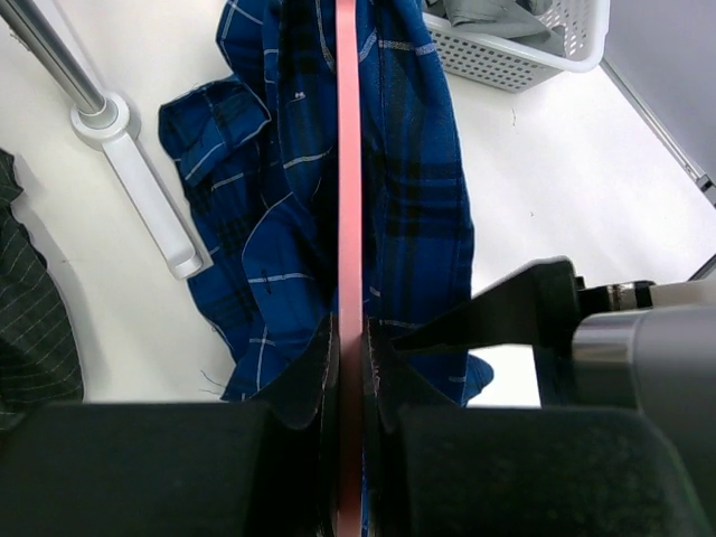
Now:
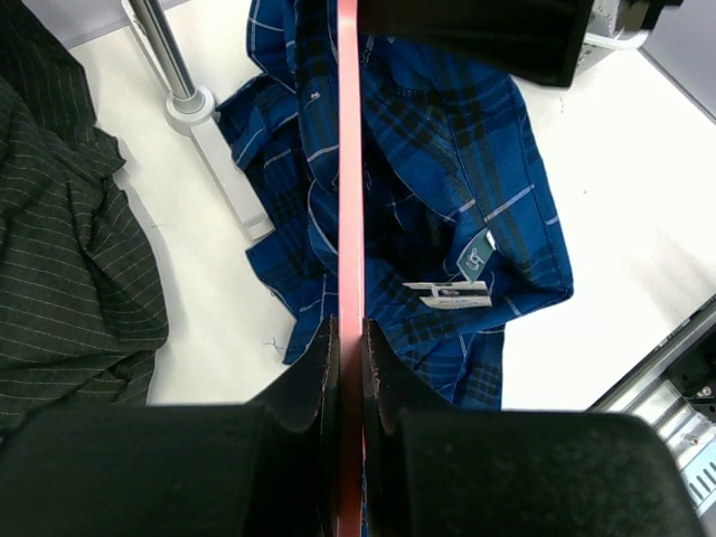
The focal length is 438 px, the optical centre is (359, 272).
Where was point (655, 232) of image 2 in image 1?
[596, 256]
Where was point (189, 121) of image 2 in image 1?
[100, 137]
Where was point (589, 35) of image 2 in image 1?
[544, 54]
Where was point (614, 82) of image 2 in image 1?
[566, 93]
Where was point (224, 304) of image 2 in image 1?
[149, 350]
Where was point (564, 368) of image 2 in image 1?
[503, 401]
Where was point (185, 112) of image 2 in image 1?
[94, 127]
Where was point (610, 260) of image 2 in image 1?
hidden
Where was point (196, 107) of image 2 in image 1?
[107, 122]
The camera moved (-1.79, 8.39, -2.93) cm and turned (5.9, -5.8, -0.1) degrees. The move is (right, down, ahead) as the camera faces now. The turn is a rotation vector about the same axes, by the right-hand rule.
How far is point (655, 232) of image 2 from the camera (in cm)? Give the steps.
Match in image 1: (596, 256)
Lens distortion: small
Corrected for the turn = (596, 256) rotated by (-5.9, 5.8, 0.1) degrees = (657, 302)
Disparity in y = 302 - 232 = 70 px
Pixels from centre = 302 - 272 = 30 px
Depth = (focal length * move down - pixels from centre * move ahead) / disparity = (438 * 8.39 - 30 * (-2.93)) / 70 = (3674.82 - (-87.9)) / 70 = 3762.72 / 70 = 53.8 cm
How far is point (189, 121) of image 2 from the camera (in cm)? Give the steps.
Match in image 1: (100, 137)
Lens distortion: small
Corrected for the turn = (100, 137) rotated by (-5.9, 5.8, 0.1) degrees = (162, 190)
Disparity in y = 190 - 121 = 69 px
Pixels from centre = 190 - 272 = -82 px
Depth = (focal length * move down - pixels from centre * move ahead) / disparity = (438 * 8.39 - (-82) * (-2.93)) / 69 = (3674.82 - 240.26) / 69 = 3434.56 / 69 = 49.8 cm
